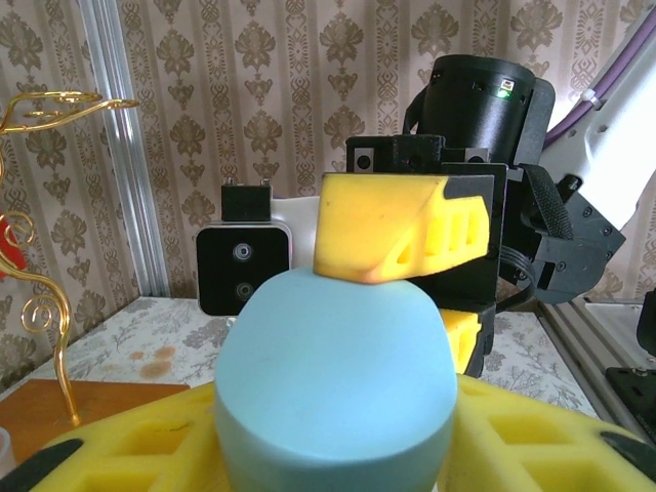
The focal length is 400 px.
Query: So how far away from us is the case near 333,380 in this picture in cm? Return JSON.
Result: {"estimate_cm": 6.0}
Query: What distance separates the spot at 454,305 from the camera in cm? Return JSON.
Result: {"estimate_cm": 14.5}
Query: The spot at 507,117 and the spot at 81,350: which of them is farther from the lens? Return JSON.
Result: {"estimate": "spot at 81,350"}
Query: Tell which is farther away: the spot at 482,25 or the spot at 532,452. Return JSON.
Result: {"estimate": "spot at 482,25"}
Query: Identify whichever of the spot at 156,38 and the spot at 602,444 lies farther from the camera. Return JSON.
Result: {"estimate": "spot at 156,38"}
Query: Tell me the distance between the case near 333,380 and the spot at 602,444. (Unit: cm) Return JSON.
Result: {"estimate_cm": 4.1}
